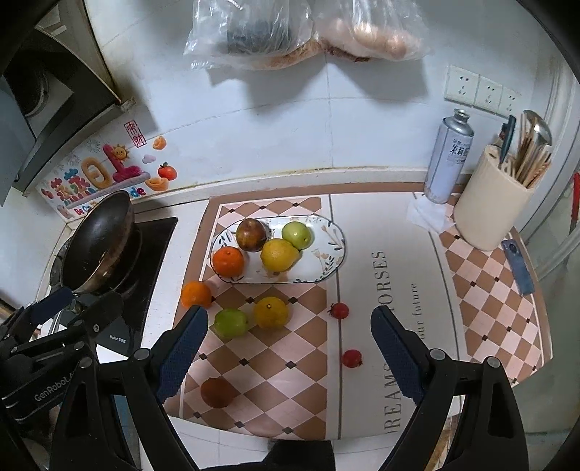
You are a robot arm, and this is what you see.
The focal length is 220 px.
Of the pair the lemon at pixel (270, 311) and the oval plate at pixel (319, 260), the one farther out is the oval plate.
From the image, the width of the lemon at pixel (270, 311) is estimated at 2.2in.
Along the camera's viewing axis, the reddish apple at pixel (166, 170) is 21.1in out.
